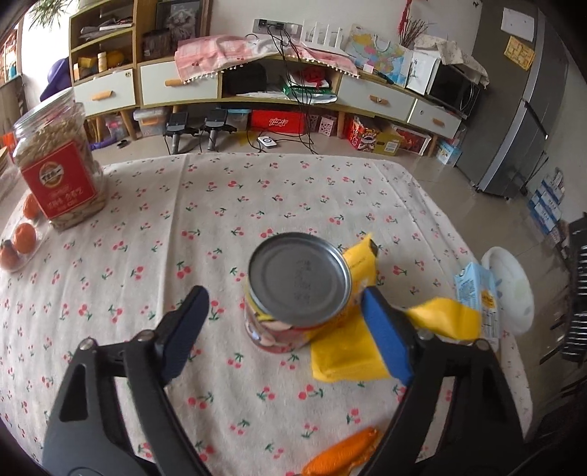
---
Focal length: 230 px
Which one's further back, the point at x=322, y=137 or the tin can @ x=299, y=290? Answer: point at x=322, y=137
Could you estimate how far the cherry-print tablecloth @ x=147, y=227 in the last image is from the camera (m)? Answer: 0.200
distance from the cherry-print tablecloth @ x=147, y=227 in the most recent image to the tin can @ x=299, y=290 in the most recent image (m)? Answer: 0.179
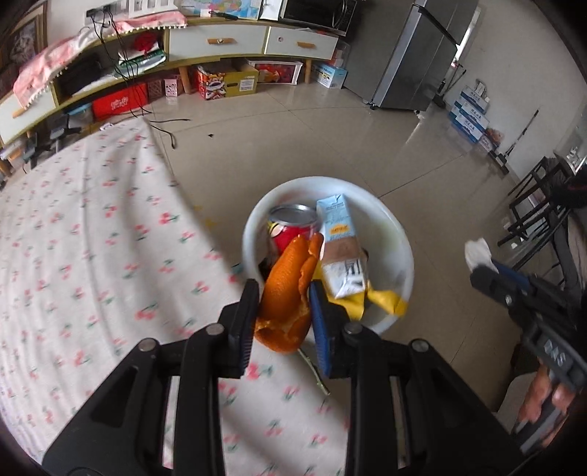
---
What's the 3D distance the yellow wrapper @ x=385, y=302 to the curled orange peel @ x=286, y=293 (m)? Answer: 0.139
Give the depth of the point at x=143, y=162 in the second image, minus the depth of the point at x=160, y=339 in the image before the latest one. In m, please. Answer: 0.156
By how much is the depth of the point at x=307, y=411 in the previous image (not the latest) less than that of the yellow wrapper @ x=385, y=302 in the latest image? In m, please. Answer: 0.075
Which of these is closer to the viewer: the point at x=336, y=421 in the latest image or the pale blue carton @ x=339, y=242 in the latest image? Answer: point at x=336, y=421 in the latest image
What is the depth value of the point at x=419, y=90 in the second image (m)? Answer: 1.226
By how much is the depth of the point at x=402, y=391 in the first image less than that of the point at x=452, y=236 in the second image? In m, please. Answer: 0.615
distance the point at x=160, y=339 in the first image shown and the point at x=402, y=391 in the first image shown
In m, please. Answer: 0.186
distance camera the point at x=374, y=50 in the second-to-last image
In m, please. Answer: 0.906
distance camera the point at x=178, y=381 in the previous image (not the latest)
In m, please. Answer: 0.120
